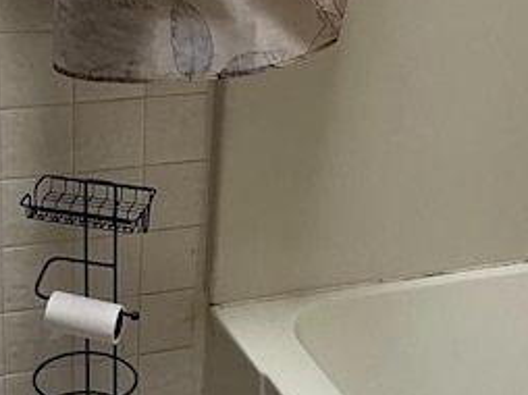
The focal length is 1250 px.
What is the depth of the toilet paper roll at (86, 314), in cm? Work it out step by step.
Edges: (45, 303), (127, 321)
True size ≈ 11.8 cm
Size in the image = √((127 - 45)² + (321 - 303)²) = 84 px
Depth = focal length · true size / size in the image = 1250 · 11.8 / 84 = 175.6 cm
